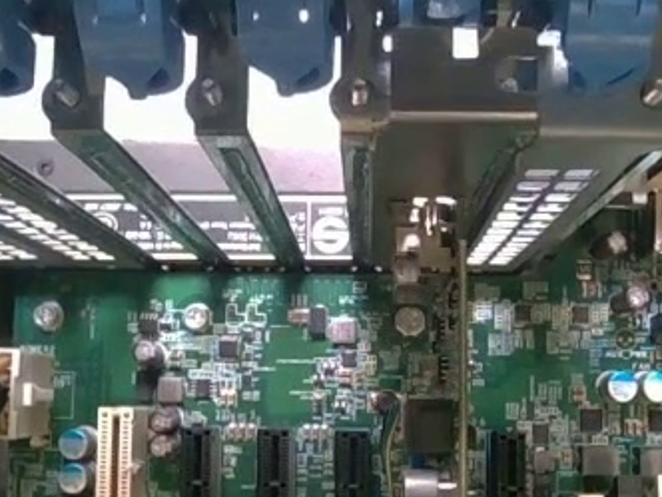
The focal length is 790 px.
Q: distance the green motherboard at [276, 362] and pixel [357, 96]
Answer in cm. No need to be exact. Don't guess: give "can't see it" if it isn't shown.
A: Approximately 12 cm.
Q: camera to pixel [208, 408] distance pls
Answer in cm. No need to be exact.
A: Approximately 21 cm.
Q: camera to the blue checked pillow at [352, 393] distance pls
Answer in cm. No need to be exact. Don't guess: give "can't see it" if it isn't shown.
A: can't see it
